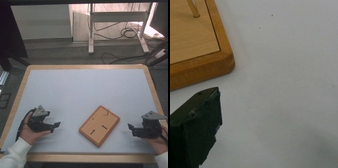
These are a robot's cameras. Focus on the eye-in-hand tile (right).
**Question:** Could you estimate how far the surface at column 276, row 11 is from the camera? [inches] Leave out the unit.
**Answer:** 8.1

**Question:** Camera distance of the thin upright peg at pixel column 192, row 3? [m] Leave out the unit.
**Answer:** 0.164

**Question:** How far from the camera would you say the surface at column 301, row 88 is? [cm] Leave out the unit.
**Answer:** 14.7

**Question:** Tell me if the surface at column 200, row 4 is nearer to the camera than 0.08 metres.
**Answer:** No.

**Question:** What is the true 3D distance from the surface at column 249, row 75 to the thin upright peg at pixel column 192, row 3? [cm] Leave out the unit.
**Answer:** 8.2

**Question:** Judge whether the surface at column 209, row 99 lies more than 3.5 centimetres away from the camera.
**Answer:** Yes.

